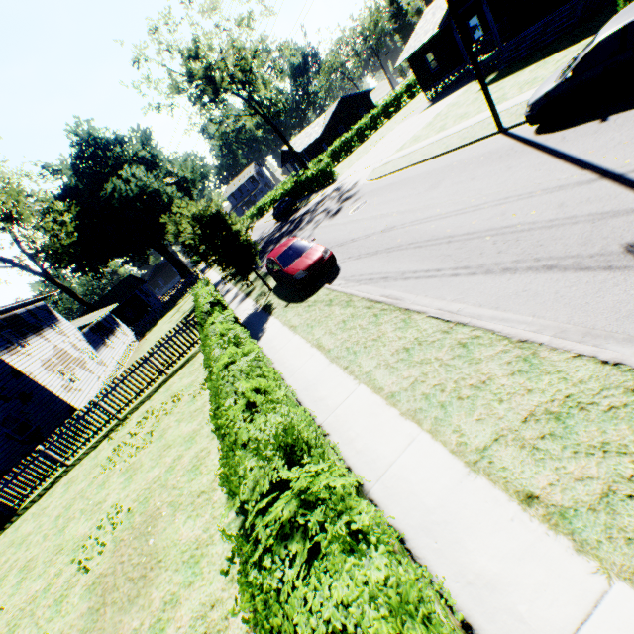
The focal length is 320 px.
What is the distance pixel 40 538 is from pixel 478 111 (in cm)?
2620

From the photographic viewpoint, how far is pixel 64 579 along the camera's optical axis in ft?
25.8

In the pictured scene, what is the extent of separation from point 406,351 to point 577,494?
3.26 m

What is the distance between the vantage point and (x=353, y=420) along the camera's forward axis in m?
5.52

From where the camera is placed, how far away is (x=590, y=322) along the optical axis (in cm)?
425

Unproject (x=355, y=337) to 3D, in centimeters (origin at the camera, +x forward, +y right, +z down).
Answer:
(749, 90, 48)

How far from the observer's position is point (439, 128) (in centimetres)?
1958

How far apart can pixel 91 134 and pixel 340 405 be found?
62726 millimetres

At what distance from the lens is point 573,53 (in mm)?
13594

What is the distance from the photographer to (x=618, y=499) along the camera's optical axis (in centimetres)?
277

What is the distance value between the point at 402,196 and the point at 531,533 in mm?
13144

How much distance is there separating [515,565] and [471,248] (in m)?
6.21

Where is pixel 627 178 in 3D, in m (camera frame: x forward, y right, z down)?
(5.82, 5.70, -2.54)

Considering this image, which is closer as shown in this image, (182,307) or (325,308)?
(325,308)

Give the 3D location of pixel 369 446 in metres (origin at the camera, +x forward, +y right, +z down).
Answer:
(4.89, 0.80, 2.00)

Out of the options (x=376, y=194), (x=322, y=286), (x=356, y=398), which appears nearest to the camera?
(x=356, y=398)

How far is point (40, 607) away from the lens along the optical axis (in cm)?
760

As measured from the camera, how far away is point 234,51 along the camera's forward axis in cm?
3145

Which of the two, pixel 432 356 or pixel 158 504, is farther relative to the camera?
pixel 158 504

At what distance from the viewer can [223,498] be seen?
6312 mm

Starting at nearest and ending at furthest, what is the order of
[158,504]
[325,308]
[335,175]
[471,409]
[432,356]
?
[471,409]
[432,356]
[158,504]
[325,308]
[335,175]

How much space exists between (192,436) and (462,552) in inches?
316

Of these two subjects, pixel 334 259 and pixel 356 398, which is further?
pixel 334 259
